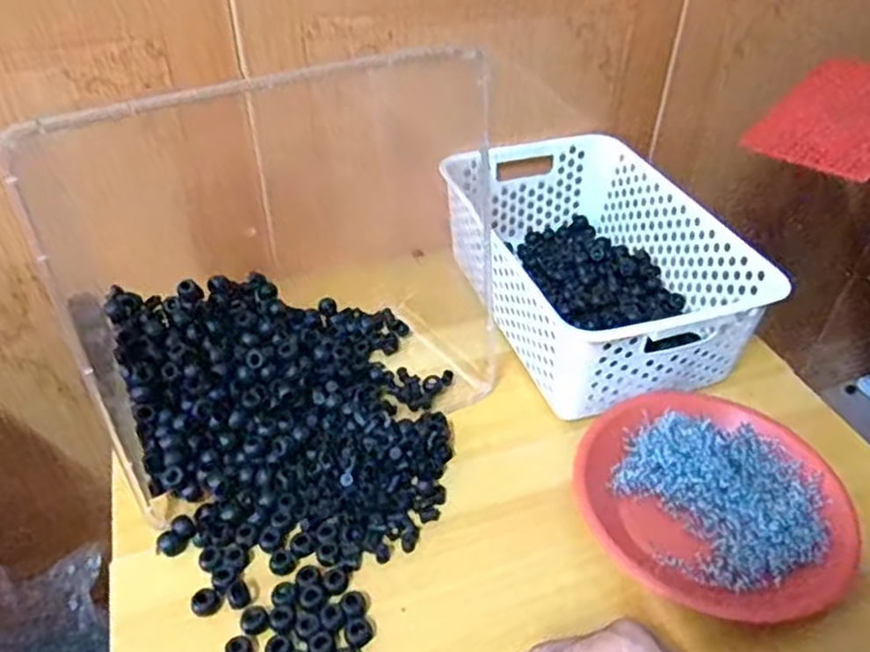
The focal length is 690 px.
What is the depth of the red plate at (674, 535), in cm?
51.7
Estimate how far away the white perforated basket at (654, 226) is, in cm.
67.3
